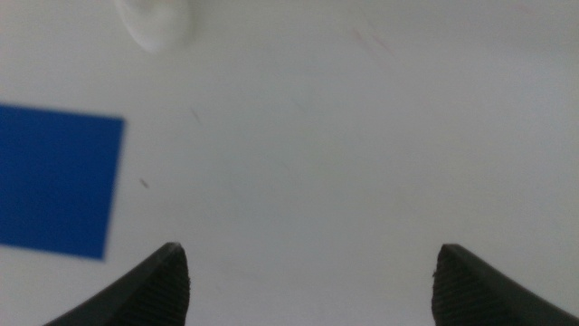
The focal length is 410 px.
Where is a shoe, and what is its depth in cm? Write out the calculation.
Position in the image: (156, 21)
Opposite edges: (125, 26), (195, 26)
Size in the image = 195 - 125 = 70 px
Physical size ≈ 5.5 cm
Distance from the camera = focal length · physical size / size in the image = 410 · 5.5 / 70 = 32.2 cm
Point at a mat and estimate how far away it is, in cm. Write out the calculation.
Position in the image: (54, 181)
Opposite edges: (46, 250), (62, 114)
Size in the image = √((62 - 46)² + (250 - 114)²) = 137 px
Physical size ≈ 10.1 cm
Distance from the camera = focal length · physical size / size in the image = 410 · 10.1 / 137 = 30.2 cm
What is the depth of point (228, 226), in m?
0.282
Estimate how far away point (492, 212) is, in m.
0.267
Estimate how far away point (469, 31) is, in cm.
29.1
